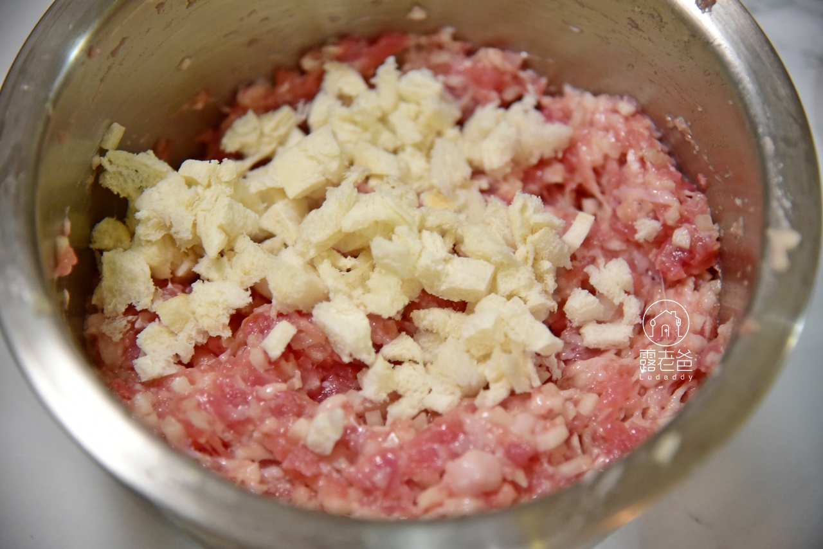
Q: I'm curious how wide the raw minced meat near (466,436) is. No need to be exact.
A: Close to 16 centimetres.
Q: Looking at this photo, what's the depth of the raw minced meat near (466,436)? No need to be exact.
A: It's roughly 21 centimetres from the lens.
